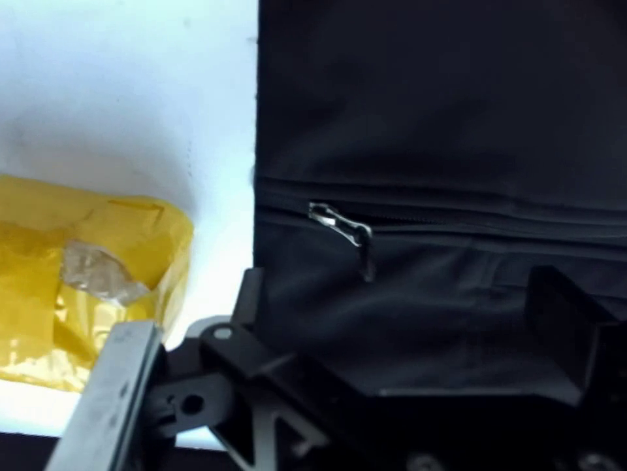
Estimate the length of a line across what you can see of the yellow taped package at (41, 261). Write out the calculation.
Real size ≈ 7.1 cm
Opposite edges: (23, 381), (53, 185)
Size in pixels = √((53 − 23)² + (381 − 185)²) = 198 px
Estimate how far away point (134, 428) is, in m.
0.087
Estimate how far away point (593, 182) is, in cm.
19.3
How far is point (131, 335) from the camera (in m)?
0.112
